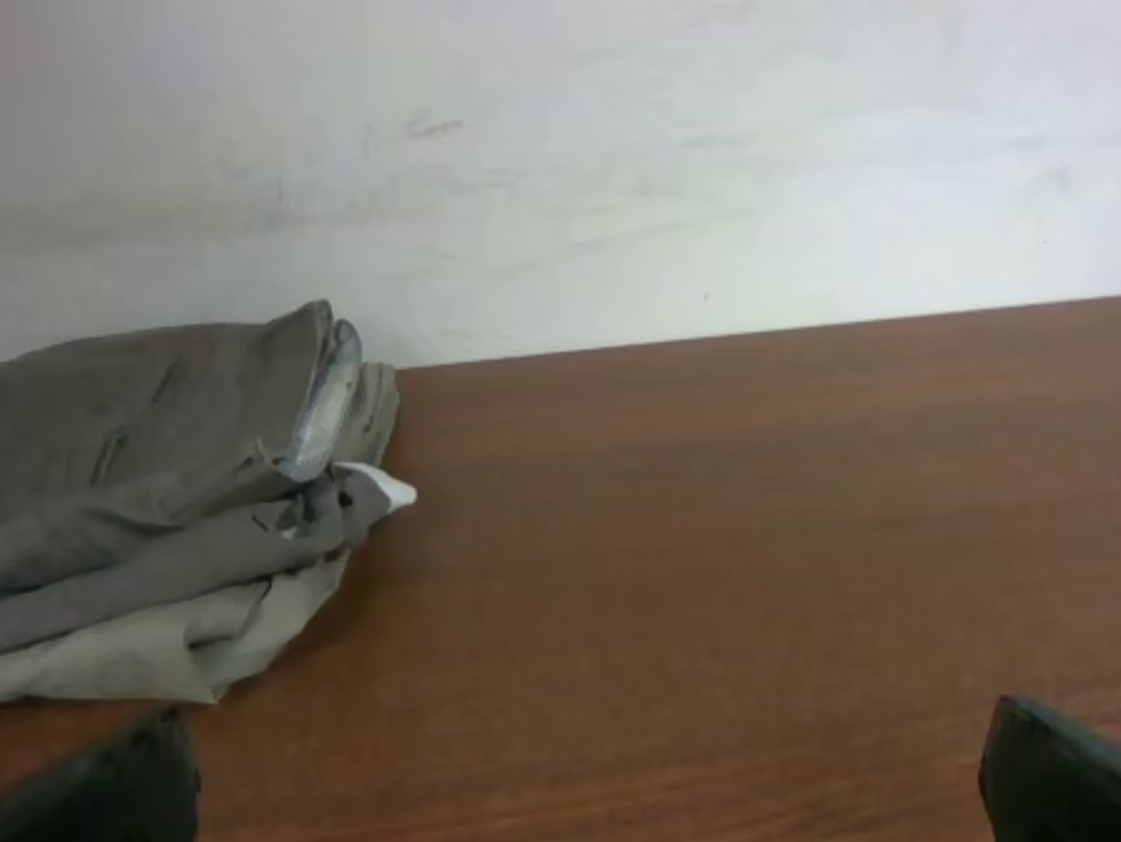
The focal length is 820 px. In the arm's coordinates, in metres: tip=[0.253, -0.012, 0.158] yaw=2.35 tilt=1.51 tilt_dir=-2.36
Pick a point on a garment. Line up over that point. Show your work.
Garment: pixel (159, 493)
Where the gripper would land: below the picture
Error right in the picture ≈ -0.194 m
Error up in the picture ≈ 0.231 m
Picture right, in the arm's axes = (cos(yaw), sin(yaw)) = (cos(2.35), sin(2.35)) = (-0.703, 0.711)
Picture up, in the arm's axes = (-sin(yaw), cos(yaw)) = (-0.711, -0.703)
Move = error right × picture right + error up × picture up = -0.194 × (-0.703, 0.711) + 0.231 × (-0.711, -0.703) = (-0.028, -0.300) m
New position = tip + move = (0.253, -0.012) + (-0.028, -0.300) = (0.225, -0.312) m
Distance to move = √((-0.028)² + (-0.300)²) = 0.301 m
Lined up already (within 0.02 m)? 0.301 ≥ 0.02, so no
